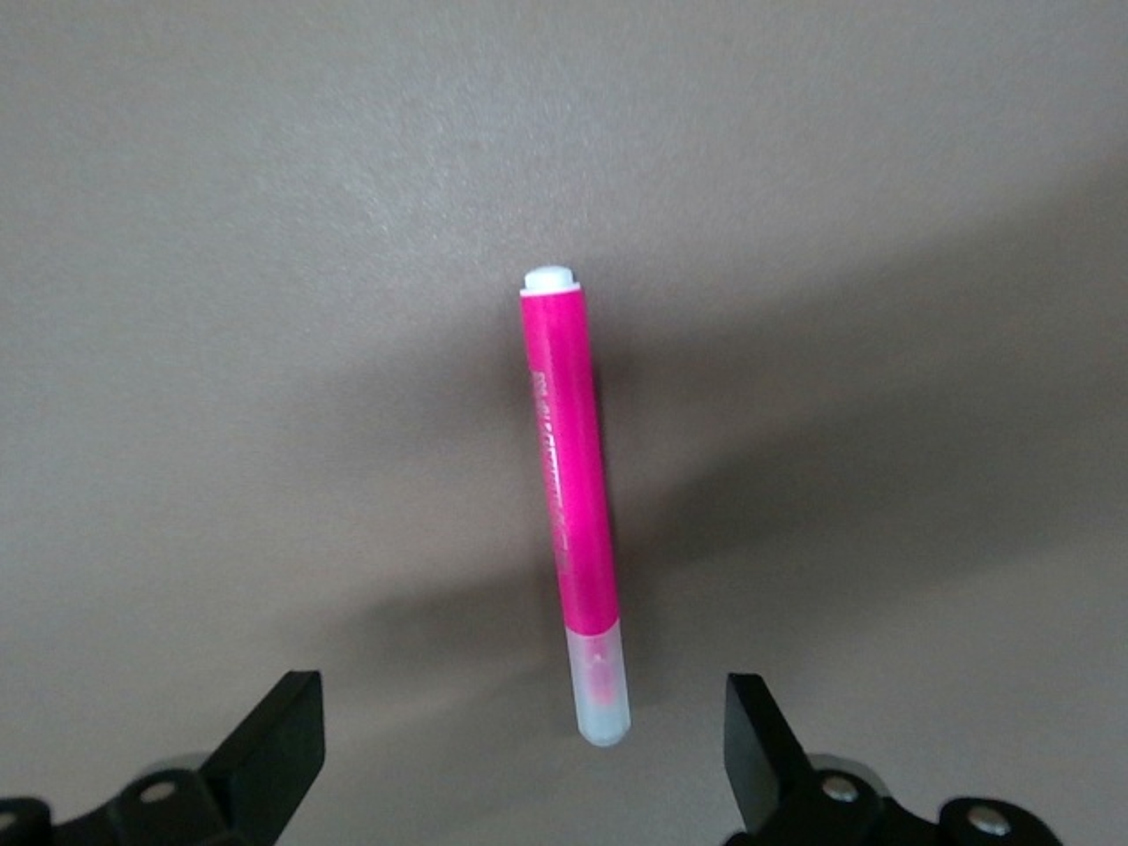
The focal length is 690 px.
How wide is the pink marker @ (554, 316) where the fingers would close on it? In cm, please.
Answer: 1.4
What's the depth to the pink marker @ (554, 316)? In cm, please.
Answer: 16.0
